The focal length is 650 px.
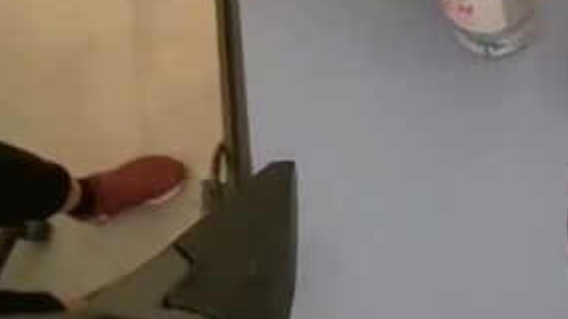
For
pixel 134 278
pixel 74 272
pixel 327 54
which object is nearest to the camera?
pixel 134 278

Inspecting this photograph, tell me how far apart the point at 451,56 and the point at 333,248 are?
14.3 cm

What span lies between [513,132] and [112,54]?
136.2cm

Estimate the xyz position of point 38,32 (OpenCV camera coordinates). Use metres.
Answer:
(-0.610, -0.324, 1.714)

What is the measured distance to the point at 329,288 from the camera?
411mm

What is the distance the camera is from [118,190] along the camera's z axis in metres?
1.418

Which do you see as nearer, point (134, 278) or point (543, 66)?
point (134, 278)

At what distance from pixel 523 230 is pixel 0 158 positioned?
94.2 cm

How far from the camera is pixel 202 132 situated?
1.470 meters

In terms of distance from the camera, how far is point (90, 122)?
1593mm

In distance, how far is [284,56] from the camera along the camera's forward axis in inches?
17.82

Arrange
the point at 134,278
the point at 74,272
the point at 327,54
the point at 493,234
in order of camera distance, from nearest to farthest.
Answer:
the point at 134,278, the point at 493,234, the point at 327,54, the point at 74,272

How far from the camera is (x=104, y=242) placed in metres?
1.504

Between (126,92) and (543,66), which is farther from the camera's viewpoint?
(126,92)

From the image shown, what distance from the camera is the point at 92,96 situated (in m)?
1.606

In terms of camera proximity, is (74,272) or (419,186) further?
(74,272)

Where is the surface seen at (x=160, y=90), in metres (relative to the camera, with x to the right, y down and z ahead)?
(-0.276, -0.161, 1.533)

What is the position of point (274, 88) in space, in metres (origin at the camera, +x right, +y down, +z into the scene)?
(-0.005, -0.049, 0.452)

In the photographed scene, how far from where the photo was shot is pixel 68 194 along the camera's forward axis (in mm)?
1259

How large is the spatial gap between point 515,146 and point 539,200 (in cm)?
3.5

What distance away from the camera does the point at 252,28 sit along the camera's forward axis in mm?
467

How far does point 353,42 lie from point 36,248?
1308 mm

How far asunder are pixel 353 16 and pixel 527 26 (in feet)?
0.406
